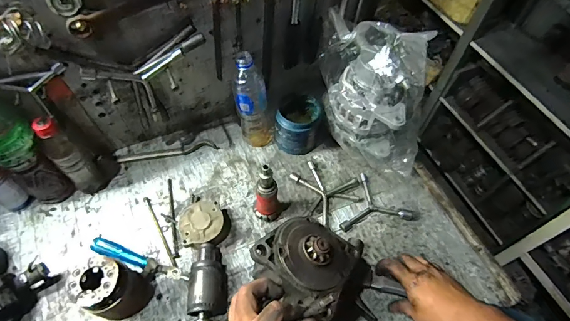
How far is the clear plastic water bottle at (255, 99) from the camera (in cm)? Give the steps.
Edges: (242, 51), (259, 147)
Real size across the line of sight: about 19.2 cm
Apparent size = sqrt((259 - 242)^2 + (147 - 51)^2) = 97 px
Focal length: about 360 px
Depth = focal length * real size / apparent size = 360 * 19.2 / 97 = 71.3 cm
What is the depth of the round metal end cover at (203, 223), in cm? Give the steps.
Edges: (177, 223), (224, 223)
Real size across the line of sight: about 8.3 cm
Apparent size = 224 - 177 = 47 px
Depth = focal length * real size / apparent size = 360 * 8.3 / 47 = 63.6 cm
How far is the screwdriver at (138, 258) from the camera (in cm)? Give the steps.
Edges: (92, 241), (188, 280)
Real size across the line of sight: about 18.0 cm
Apparent size = sqrt((188 - 92)^2 + (280 - 241)^2) = 104 px
Depth = focal length * real size / apparent size = 360 * 18.0 / 104 = 62.3 cm
